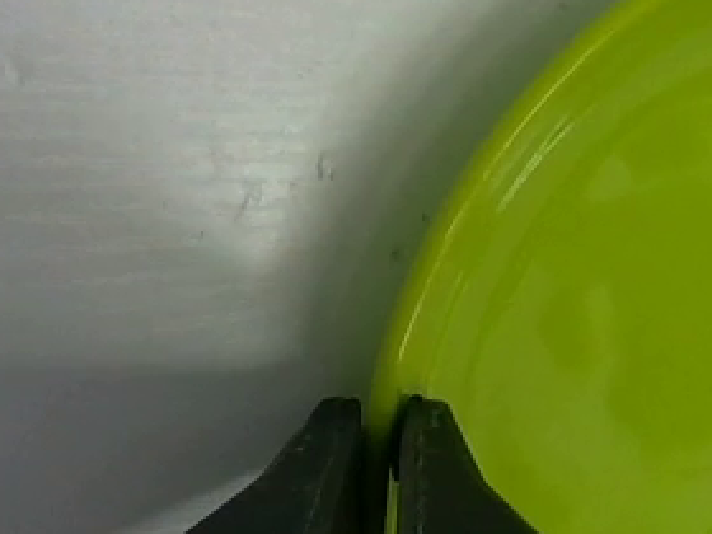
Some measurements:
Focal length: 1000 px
Operator: Determine whether the point at (619, 90) is positioned at a distance of less than 100 millimetres from the camera. Yes or no?
Robot: no
Operator: For the log: distance between the point at (230, 26) and the point at (568, 265)?
Robot: 66 millimetres
Operator: Which is nearer in depth, the point at (128, 298) or the point at (568, 265)?
Robot: the point at (128, 298)
Operator: The point at (52, 342) vs the point at (555, 395): is the first one nearer the camera? Yes or no?
Robot: yes
